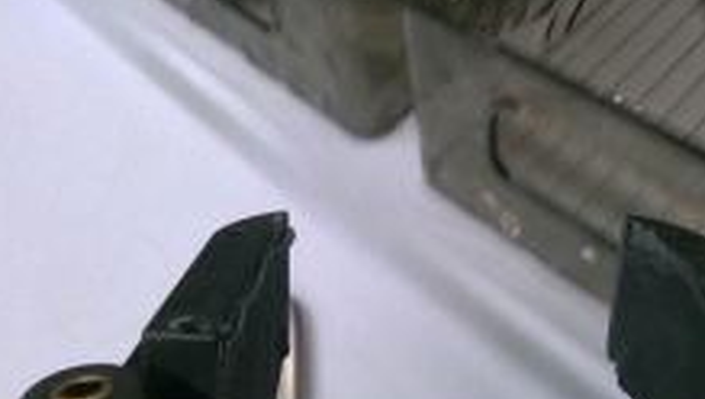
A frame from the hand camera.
Report the depth value at pixel (188, 8). I need it in centimetres. Tell me briefly.

Close to 29 centimeters.

Depth order question: does pixel (635, 98) come after pixel (490, 284) going away from the camera?

Yes.

Check whether the distance from the camera to pixel (410, 27) is below 30 centimeters.

Yes.

What's the camera depth reading for pixel (98, 333)? I need it in centimetres. Answer in a sentence.

Its depth is about 22 centimeters.

From this vantage point, how far off is pixel (88, 281)? I need it in centimetres. Tell me briefly.

23 centimeters from the camera.

